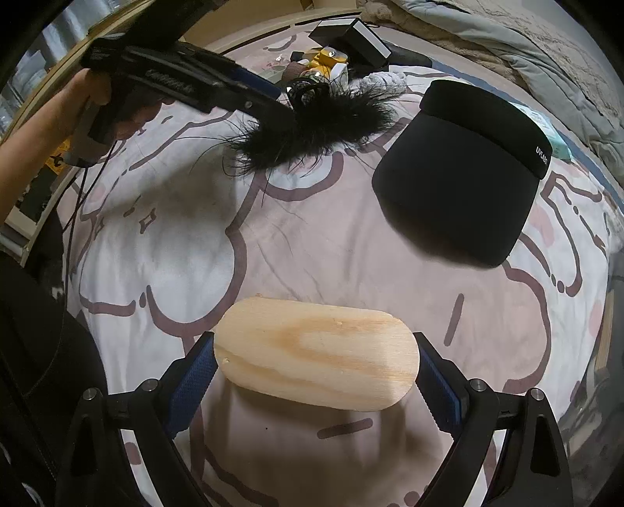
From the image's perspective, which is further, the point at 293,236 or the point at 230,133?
the point at 230,133

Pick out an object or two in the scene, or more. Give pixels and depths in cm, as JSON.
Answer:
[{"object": "black sun visor", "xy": [463, 171], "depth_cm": 16.0}, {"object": "oval wooden board", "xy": [316, 355], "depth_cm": 9.1}]

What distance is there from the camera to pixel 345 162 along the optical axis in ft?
0.711

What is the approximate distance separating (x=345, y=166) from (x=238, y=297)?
6.00 inches

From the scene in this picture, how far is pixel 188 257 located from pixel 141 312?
0.071 meters

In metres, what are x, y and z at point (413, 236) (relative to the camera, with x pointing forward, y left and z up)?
(0.178, -0.079, 0.025)

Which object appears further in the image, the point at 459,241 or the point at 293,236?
the point at 293,236

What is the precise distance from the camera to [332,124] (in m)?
0.235

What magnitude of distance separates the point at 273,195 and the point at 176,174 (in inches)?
5.52

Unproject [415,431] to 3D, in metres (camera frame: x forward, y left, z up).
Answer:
(0.123, -0.068, -0.109)

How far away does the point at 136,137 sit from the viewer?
289 millimetres

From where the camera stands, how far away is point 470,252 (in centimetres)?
16.0

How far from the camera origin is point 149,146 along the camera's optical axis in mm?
273

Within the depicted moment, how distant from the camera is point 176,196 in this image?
0.225m

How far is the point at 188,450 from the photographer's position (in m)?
0.125

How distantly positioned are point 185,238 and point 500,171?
29.0 centimetres

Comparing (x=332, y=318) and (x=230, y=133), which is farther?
(x=230, y=133)

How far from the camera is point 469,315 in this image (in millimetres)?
148
